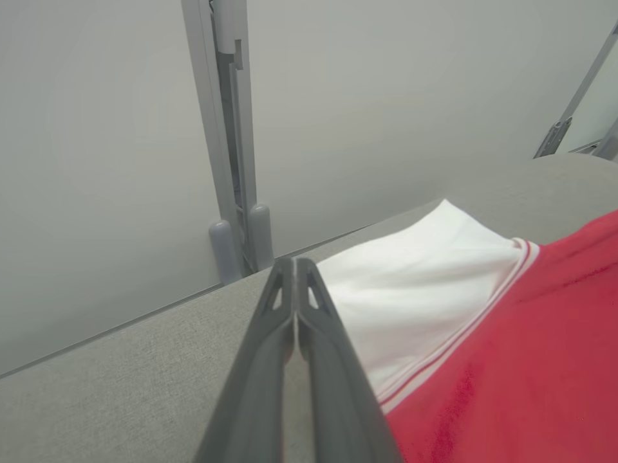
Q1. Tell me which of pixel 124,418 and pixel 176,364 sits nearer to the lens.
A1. Pixel 124,418.

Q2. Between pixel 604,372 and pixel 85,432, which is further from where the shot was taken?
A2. Pixel 604,372.

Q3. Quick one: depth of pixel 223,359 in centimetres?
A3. Around 23.2 cm.

